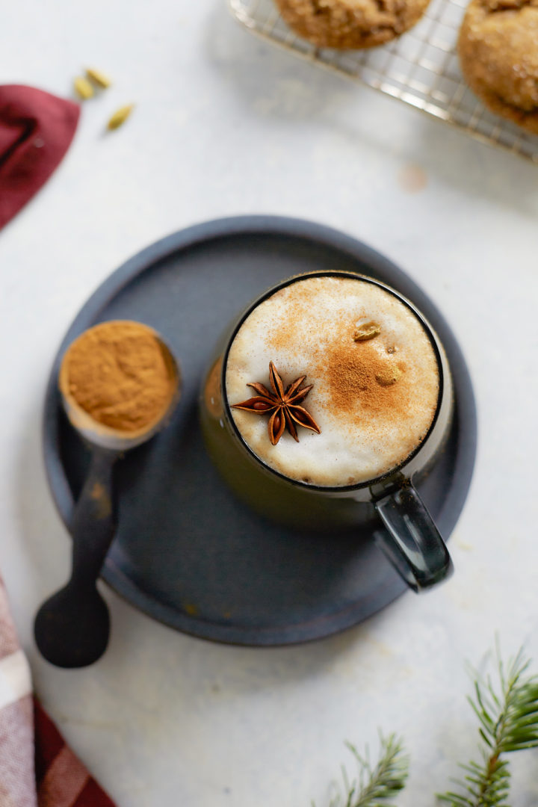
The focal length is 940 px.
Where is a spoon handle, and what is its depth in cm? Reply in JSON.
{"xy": [93, 521], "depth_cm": 42.4}
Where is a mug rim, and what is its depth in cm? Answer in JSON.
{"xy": [339, 486], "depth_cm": 33.2}
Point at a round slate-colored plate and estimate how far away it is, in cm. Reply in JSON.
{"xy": [180, 481], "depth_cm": 44.6}
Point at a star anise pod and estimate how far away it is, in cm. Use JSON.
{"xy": [281, 406], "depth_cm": 32.9}
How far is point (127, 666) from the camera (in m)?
0.49
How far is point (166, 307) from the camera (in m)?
0.46
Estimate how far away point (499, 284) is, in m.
0.50
